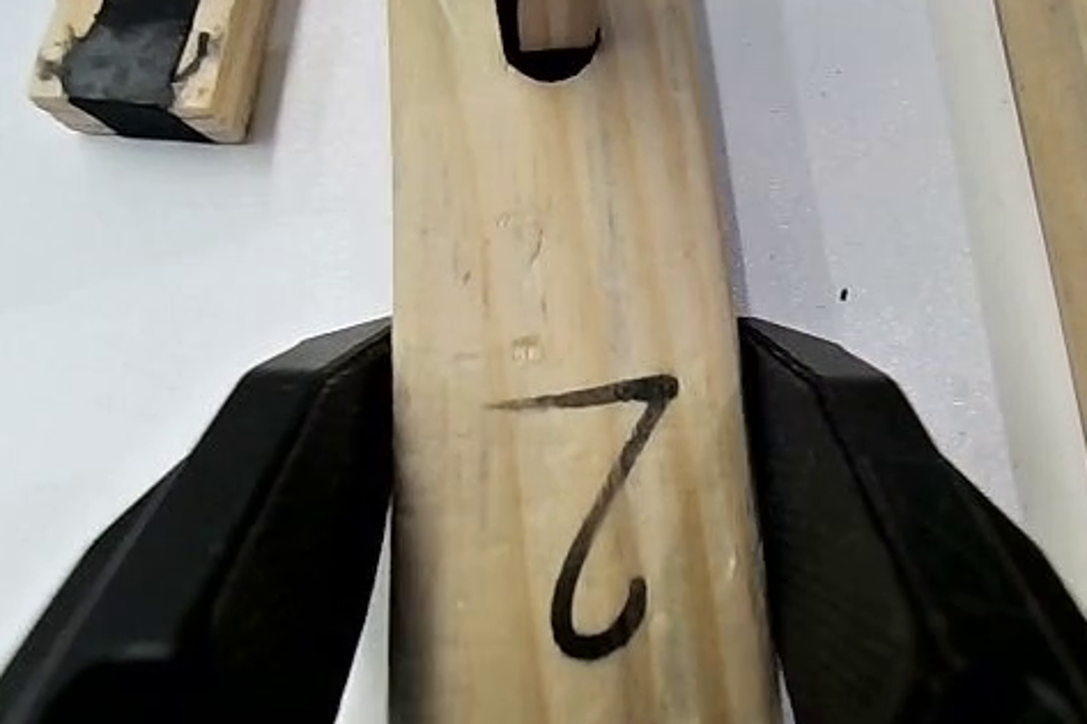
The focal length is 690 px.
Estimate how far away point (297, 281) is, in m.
0.104
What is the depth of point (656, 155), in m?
0.088
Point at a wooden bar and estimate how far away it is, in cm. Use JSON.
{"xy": [577, 610], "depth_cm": 7.4}
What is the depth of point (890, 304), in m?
0.102
